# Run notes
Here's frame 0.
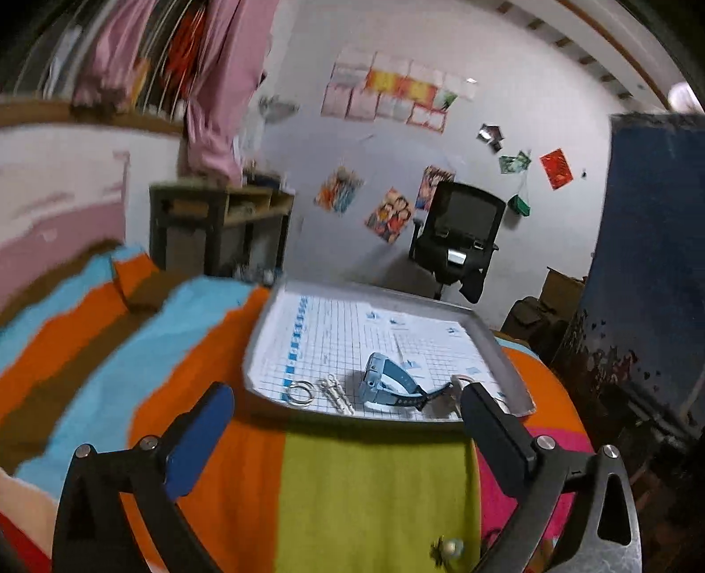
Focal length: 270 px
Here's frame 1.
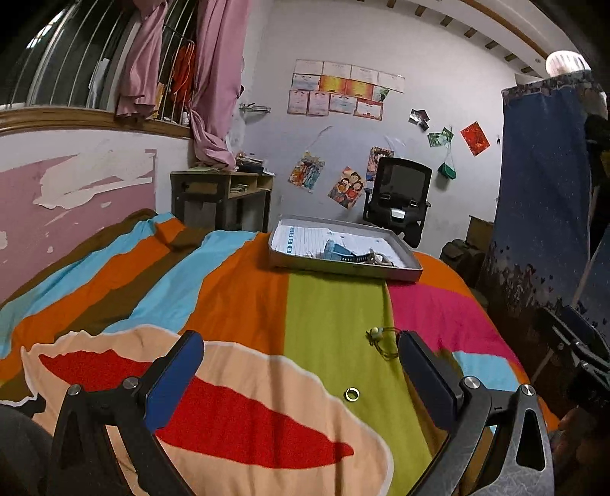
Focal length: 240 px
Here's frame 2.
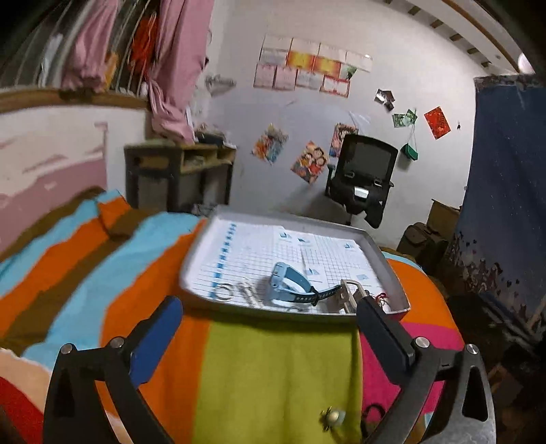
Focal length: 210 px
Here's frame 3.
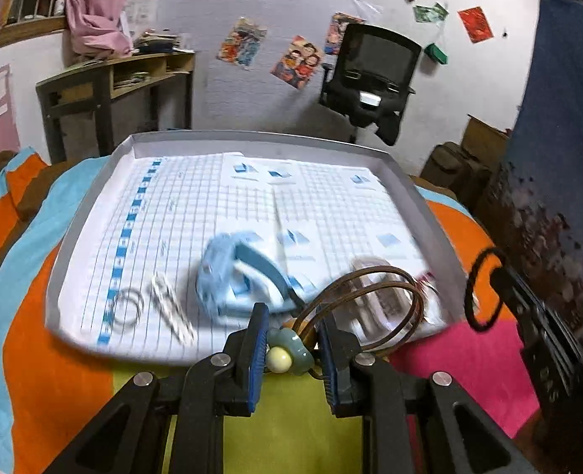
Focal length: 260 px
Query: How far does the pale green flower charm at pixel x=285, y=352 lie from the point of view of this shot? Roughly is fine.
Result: 9 centimetres
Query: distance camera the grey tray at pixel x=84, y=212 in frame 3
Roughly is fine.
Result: 18 centimetres
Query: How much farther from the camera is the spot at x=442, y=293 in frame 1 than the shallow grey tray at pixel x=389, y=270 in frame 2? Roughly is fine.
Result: 14 centimetres
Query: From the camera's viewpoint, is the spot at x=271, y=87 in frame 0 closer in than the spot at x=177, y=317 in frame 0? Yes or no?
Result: no
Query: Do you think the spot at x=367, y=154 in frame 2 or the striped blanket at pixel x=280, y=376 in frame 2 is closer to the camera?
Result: the striped blanket at pixel x=280, y=376 in frame 2
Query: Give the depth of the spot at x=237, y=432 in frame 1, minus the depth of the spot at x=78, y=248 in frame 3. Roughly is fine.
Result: 5 centimetres
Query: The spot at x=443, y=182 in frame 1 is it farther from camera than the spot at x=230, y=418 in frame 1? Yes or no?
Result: yes
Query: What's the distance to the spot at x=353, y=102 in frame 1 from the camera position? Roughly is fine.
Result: 189 centimetres
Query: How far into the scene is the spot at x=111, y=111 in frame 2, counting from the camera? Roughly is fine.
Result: 69 centimetres
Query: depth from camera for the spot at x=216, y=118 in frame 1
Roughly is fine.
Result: 131 centimetres
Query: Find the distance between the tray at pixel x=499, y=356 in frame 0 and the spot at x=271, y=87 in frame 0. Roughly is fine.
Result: 231 centimetres
